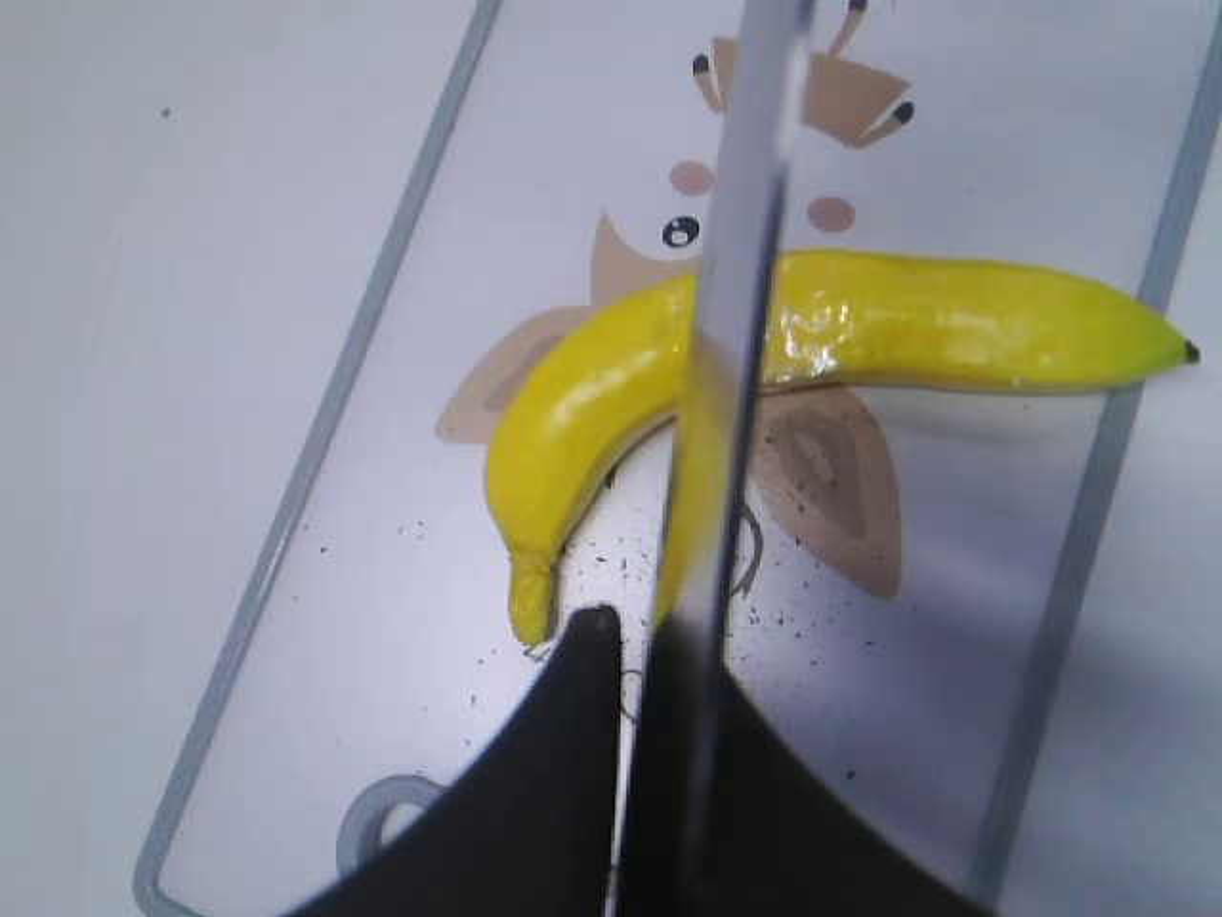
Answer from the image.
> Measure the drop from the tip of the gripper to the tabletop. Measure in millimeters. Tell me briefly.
To bring its tips level with the tabletop, the hand must descend 144 millimetres.
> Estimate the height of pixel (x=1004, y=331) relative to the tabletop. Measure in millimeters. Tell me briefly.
Relative to the tabletop, the height of pixel (x=1004, y=331) is 34 millimetres.
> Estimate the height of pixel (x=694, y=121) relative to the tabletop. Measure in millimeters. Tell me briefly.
Pixel (x=694, y=121) is 0 millimetres above the tabletop.
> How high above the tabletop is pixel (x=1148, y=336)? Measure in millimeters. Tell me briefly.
Relative to the tabletop, the height of pixel (x=1148, y=336) is 29 millimetres.
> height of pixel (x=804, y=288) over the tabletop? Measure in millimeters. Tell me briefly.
Relative to the tabletop, the height of pixel (x=804, y=288) is 35 millimetres.
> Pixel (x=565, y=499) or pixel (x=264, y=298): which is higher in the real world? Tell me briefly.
Of pixel (x=565, y=499) and pixel (x=264, y=298), pixel (x=565, y=499) is higher.
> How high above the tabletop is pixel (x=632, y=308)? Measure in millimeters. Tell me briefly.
Measured up from the tabletop, pixel (x=632, y=308) is at 37 millimetres.
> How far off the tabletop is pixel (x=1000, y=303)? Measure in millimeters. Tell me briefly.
Relative to the tabletop, the height of pixel (x=1000, y=303) is 35 millimetres.
